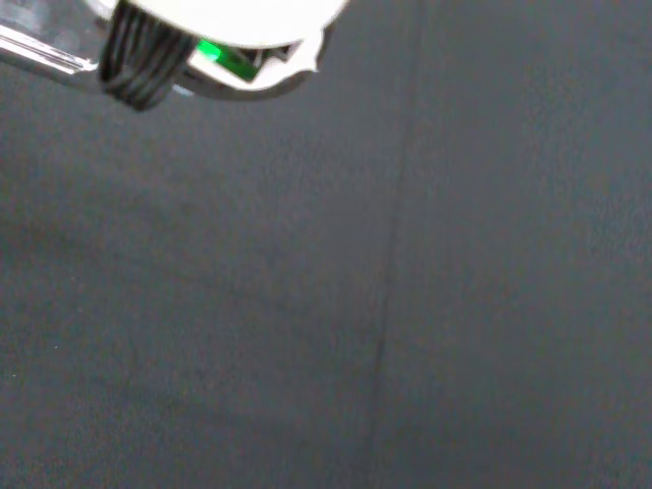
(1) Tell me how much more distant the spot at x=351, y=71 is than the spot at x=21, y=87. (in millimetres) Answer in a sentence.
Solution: From the camera, the spot at x=351, y=71 is more distant than the spot at x=21, y=87 by 102 millimetres.
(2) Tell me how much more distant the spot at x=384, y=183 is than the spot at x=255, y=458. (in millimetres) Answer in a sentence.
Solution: From the camera, the spot at x=384, y=183 is more distant than the spot at x=255, y=458 by 104 millimetres.
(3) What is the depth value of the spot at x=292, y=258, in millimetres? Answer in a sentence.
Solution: The spot at x=292, y=258 lies at roughly 337 millimetres from the camera.
